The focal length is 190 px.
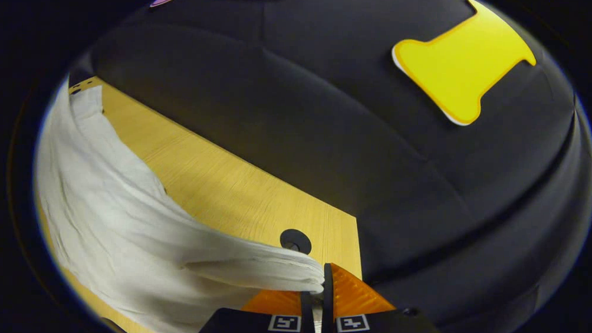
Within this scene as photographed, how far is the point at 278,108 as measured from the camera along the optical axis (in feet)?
1.16

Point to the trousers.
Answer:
(114, 218)

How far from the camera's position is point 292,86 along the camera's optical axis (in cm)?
31.6

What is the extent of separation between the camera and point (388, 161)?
15.47 inches

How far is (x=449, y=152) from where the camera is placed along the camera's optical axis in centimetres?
33.6

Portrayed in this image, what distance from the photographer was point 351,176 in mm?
444

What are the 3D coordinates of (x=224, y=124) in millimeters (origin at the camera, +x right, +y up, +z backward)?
(-163, 110, -401)

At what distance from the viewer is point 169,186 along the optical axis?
0.28 metres

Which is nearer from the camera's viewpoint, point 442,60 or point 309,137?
point 442,60

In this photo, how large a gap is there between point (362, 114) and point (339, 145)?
0.298 feet

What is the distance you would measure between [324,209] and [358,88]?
34.7 centimetres

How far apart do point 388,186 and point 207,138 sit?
0.49 metres

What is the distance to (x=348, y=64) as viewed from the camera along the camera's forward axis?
0.882 ft

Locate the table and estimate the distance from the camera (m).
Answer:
(220,188), 0.347 m

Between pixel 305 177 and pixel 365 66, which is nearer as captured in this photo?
pixel 365 66

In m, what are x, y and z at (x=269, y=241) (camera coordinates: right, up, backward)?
(-0.049, -0.146, -0.299)

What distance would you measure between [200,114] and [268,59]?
0.22m

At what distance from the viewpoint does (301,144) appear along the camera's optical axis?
404 millimetres
